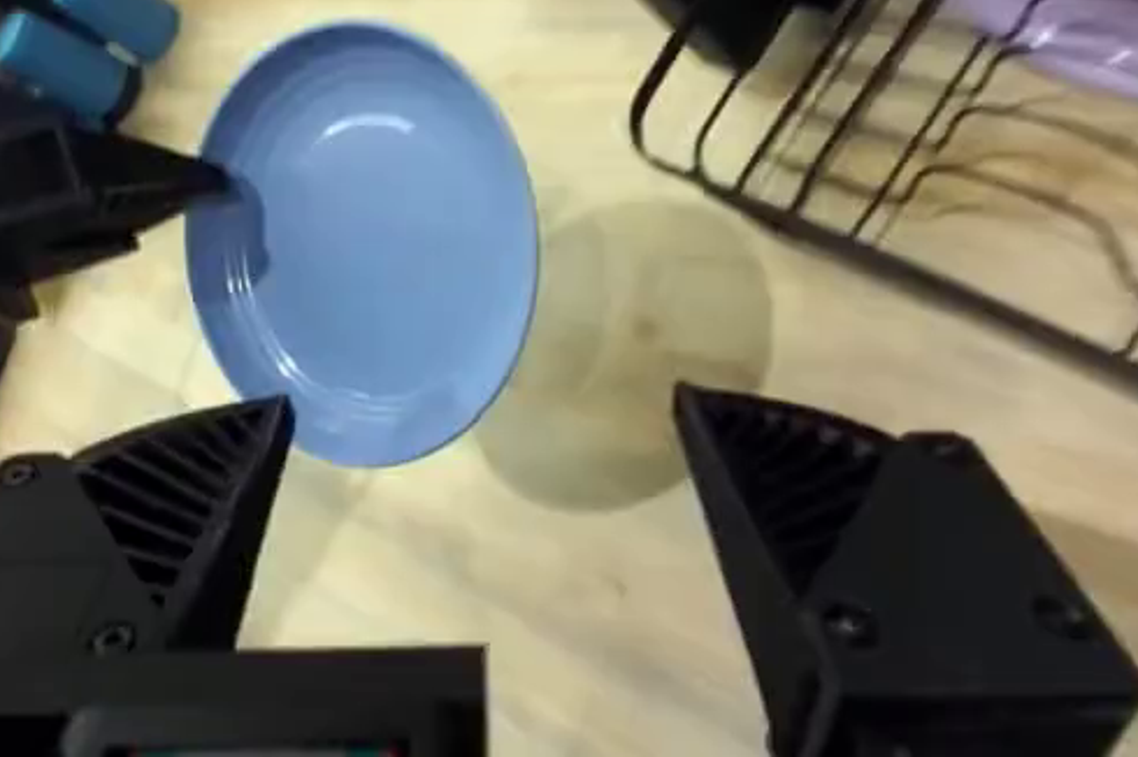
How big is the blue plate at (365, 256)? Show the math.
Actual span ≈ 17.3 cm
Edges: (362, 24), (362, 465)
Span in pixels = 465 - 24 = 441 px
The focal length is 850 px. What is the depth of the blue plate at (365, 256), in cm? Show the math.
Distance from the camera = focal length · actual span / span in pixels = 850 · 17.3 / 441 = 33.3 cm
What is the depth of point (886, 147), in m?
0.400
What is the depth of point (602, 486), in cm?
43.4
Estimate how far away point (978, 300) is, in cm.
35.1
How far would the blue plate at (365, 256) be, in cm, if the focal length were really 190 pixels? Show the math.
Distance from the camera = focal length · actual span / span in pixels = 190 · 17.3 / 441 = 7.5 cm
